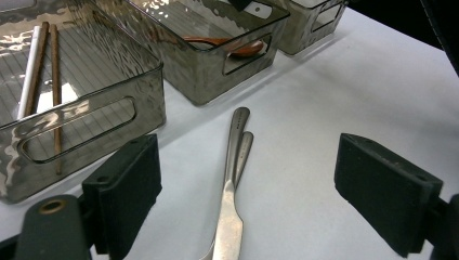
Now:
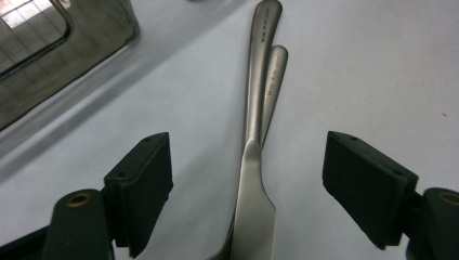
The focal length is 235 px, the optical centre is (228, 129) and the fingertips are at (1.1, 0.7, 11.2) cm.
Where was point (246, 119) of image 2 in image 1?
[226, 170]
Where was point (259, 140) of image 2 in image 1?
[234, 182]
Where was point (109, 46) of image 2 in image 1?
[147, 128]
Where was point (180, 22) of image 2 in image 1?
[190, 117]
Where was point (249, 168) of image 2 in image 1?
[227, 197]
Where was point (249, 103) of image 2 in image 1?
[228, 161]
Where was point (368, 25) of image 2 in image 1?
[303, 122]
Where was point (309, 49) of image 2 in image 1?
[266, 134]
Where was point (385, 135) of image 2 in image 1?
[318, 186]
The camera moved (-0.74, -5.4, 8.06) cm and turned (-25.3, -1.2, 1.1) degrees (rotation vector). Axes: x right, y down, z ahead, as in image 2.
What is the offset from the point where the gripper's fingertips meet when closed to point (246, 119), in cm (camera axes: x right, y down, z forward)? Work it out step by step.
In image 1: (226, 170)
Lens distortion: small
Corrected for the turn = (226, 170) rotated by (25.3, 1.2, -1.1) degrees = (231, 64)
Shift in y = 64 - 119 = -55 px
Pixels from centre = 64 - 129 = -65 px
Depth = (focal length · move down - pixels from centre · move ahead) / shift = (235 · (-5.4) - (-65) · 8.06) / (-55) = (-1269 - (-523.9)) / (-55) = -745.1 / (-55) = 13.5 cm
Right of the camera = (x - centre x) · depth / focal length = (246 - 228) · 13.5 / 235 = 1.0 cm
Down from the camera = (y - centre y) · depth / focal length = (119 - 129) · 13.5 / 235 = -0.6 cm
Offset = (right, down, depth) - fingertips = (1.0, -0.6, 13.5) - (1.1, 0.7, 11.2) = (-0.1, -1.3, 2.3) cm
Between the fingers? no
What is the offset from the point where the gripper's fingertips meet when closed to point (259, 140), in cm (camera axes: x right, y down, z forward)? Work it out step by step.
In image 1: (234, 182)
Lens distortion: small
Corrected for the turn = (234, 182) rotated by (25.3, 1.2, -1.1) degrees = (239, 76)
Shift in y = 76 - 140 = -64 px
Pixels from centre = 76 - 129 = -53 px
Depth = (focal length · move down - pixels from centre · move ahead) / shift = (235 · (-5.4) - (-53) · 8.06) / (-64) = (-1269 - (-427.18)) / (-64) = -841.82 / (-64) = 13.2 cm
Right of the camera = (x - centre x) · depth / focal length = (259 - 228) · 13.2 / 235 = 1.7 cm
Down from the camera = (y - centre y) · depth / focal length = (140 - 129) · 13.2 / 235 = 0.6 cm
Offset = (right, down, depth) - fingertips = (1.7, 0.6, 13.2) - (1.1, 0.7, 11.2) = (0.6, -0.1, 2.0) cm
Between the fingers? no
